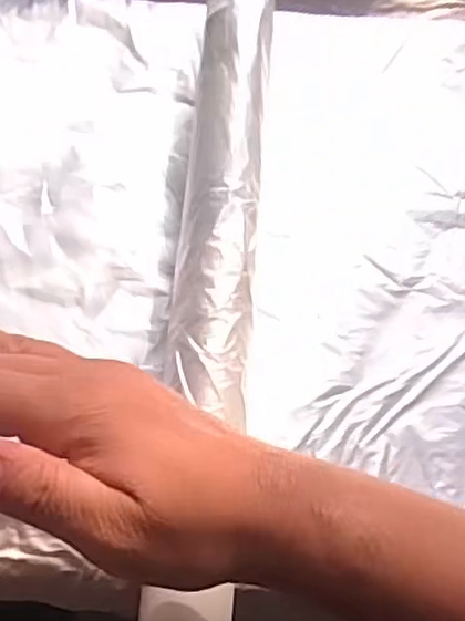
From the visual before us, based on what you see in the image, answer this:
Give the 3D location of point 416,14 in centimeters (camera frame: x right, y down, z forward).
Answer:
(11.6, -18.5, 48.5)

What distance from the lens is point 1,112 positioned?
0.429 m

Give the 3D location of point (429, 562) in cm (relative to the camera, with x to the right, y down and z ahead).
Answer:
(6.1, 7.8, 22.0)

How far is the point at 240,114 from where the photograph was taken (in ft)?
1.278

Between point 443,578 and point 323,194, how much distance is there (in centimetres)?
24.7

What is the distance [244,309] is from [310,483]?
0.132 meters

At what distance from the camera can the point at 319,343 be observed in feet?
1.249

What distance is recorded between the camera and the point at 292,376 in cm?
36.8

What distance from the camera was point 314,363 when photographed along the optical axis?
375mm

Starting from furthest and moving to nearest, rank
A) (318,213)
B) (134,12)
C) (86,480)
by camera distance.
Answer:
(134,12), (318,213), (86,480)

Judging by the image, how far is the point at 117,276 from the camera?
38.7 cm

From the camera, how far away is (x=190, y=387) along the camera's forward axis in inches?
12.80

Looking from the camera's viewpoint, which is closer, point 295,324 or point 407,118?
point 295,324

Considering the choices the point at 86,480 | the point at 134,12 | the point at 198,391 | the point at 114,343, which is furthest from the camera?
the point at 134,12

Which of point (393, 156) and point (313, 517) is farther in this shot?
point (393, 156)

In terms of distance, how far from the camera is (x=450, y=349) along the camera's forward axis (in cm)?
38.3

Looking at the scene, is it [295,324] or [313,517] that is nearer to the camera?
[313,517]

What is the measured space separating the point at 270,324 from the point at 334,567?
7.02 inches

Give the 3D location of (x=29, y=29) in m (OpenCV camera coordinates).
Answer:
(-0.124, -0.170, 0.458)

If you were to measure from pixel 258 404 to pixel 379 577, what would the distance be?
14.6 cm

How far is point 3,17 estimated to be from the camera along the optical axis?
458 millimetres

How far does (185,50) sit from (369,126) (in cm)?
12.0
